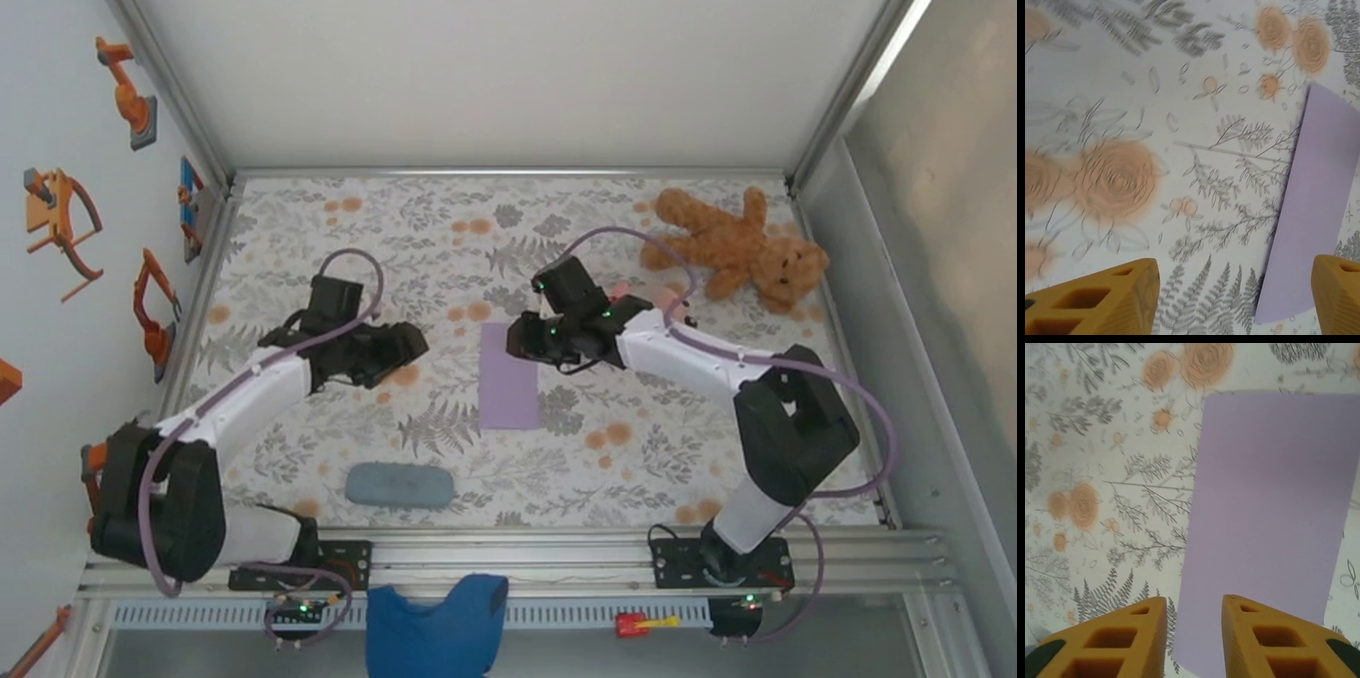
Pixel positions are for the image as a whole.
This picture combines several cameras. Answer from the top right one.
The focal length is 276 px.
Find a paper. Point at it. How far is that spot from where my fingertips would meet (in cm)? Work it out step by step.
Where the fingertips would meet: at (1234, 269), depth: about 9.3 cm
Paper: at (1316, 202), depth: about 24.8 cm
Ahead = object depth - fingertip depth = 24.8 - 9.3 = 15.5 cm
Right of the fingertips: about 7.7 cm
Down from the fingertips: about -0.3 cm
Total distance = sqrt(ahead^2 + right^2 + down^2) = sqrt(15.5^2 + 7.7^2 + (-0.3)^2) = 17.3 cm
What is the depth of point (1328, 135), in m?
0.243
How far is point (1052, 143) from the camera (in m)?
0.127
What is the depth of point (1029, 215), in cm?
12.7
